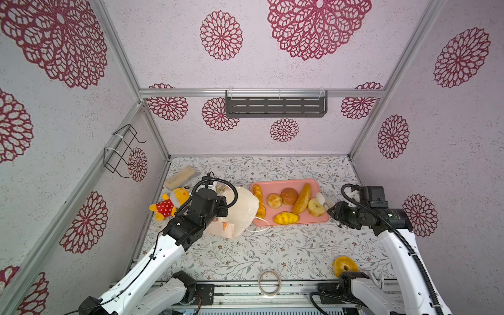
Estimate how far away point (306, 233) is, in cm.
92.3
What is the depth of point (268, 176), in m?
1.138
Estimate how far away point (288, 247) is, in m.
0.880
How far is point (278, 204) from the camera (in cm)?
97.4
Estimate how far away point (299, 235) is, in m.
0.914
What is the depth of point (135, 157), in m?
0.955
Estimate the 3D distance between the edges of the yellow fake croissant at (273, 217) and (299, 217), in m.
0.123
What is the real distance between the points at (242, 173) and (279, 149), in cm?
30.1
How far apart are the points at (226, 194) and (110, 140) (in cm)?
51.0
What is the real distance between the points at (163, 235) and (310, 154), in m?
1.031
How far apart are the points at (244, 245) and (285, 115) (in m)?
0.645
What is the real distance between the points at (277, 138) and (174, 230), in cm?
85.7
